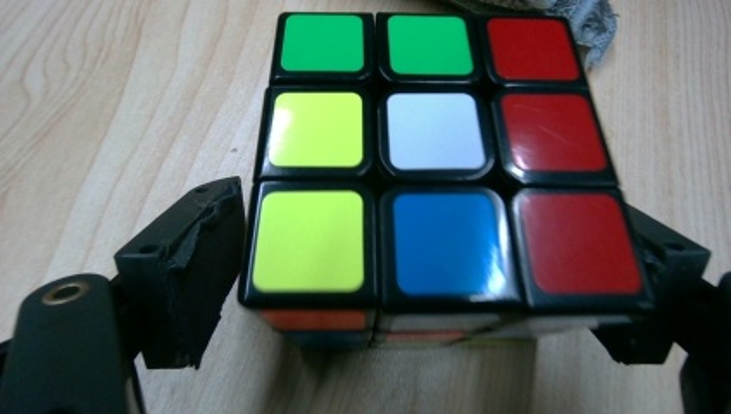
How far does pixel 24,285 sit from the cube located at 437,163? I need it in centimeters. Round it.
roughly 12 cm
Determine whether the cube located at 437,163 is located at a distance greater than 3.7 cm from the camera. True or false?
true
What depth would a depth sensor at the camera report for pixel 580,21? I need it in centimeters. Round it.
roughly 14 cm
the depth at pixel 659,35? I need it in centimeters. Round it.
roughly 15 cm
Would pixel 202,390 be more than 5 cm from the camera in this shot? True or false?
true
